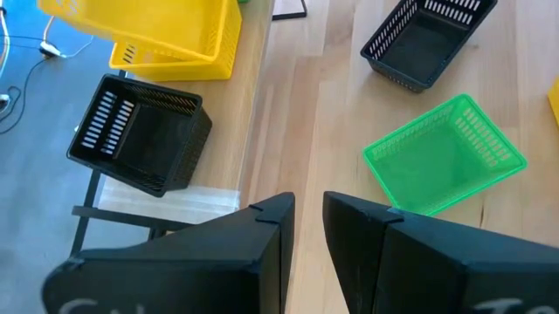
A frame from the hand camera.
Where, right or left, would the black basket @ x=142, y=133 be in a left-right mirrored copy of the picture? right
Is a right pan the correct fix for the black basket @ x=142, y=133 being off-centre? no
